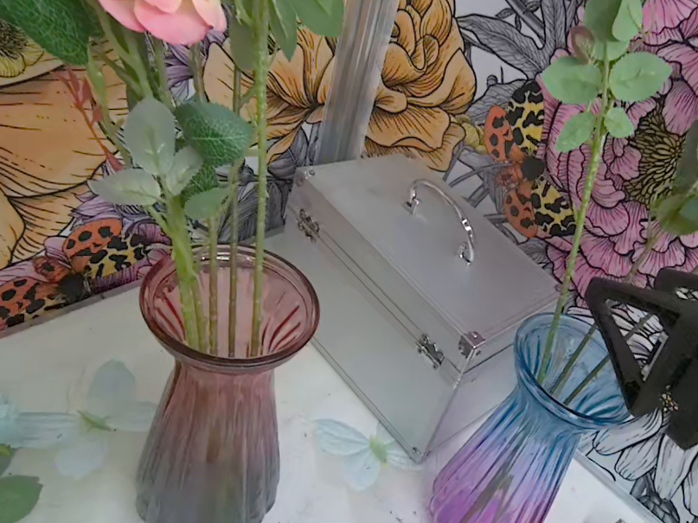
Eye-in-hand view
With pixel [545, 395] as zero, what's the depth of pixel [21, 438]? Measure in inches. Digits only.
=> 5.6
Estimate the distance from the camera to pixel [693, 166]. Measure in inches. Digits only.
=> 16.2
Depth of pixel [35, 131] minus depth of pixel [510, 507]? Measure in inches. Digits only.
=> 3.9
So how far away from us is pixel [335, 66] in this picture? Measure in inches. Digits only.
=> 28.9
Estimate the camera's range to pixel [215, 398]. Measure in inches. Digits only.
=> 15.6
Taking depth into account, what's the distance between pixel [335, 66] and pixel [35, 131]? Measure in inches. Digits only.
=> 12.4
